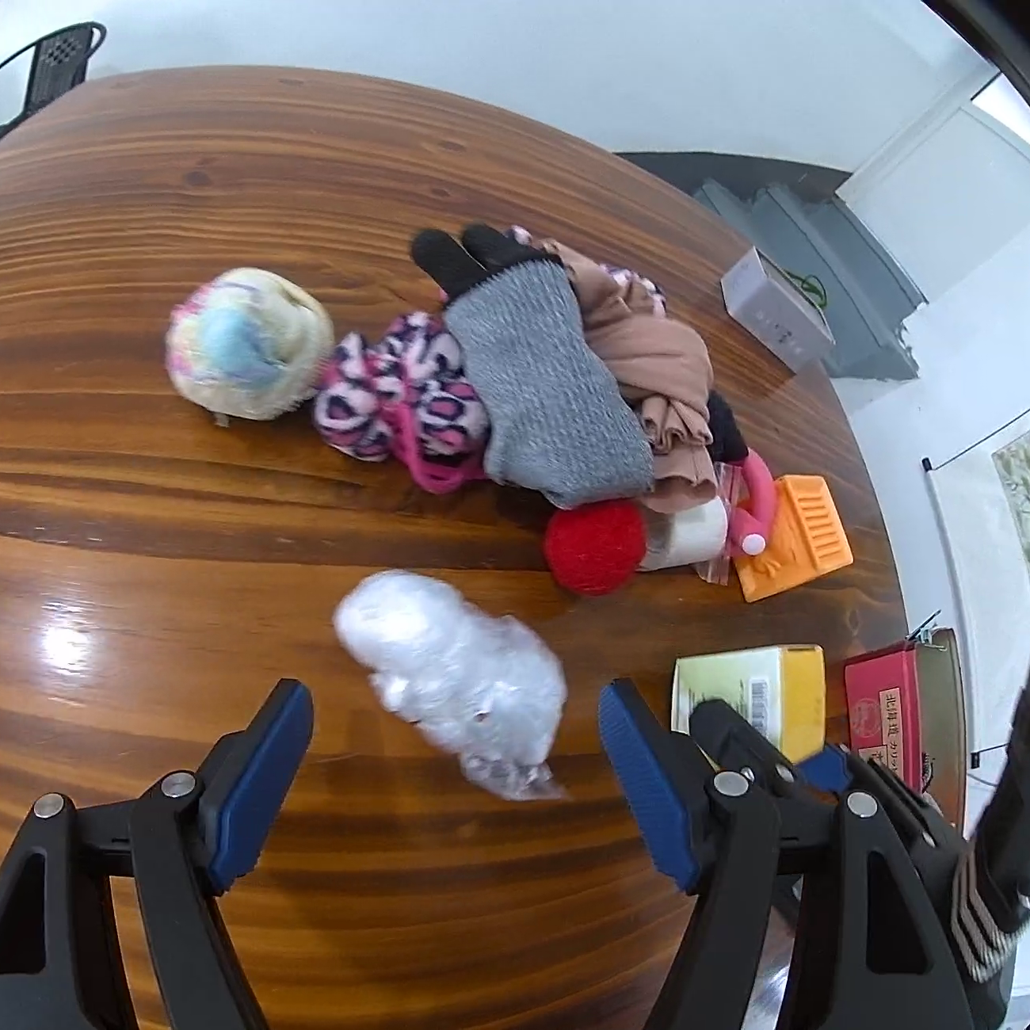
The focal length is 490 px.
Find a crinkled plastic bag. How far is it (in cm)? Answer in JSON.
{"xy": [448, 674], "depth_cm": 13.4}
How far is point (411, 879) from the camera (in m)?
0.14
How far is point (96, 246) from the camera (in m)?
0.18
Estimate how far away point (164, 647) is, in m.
0.14
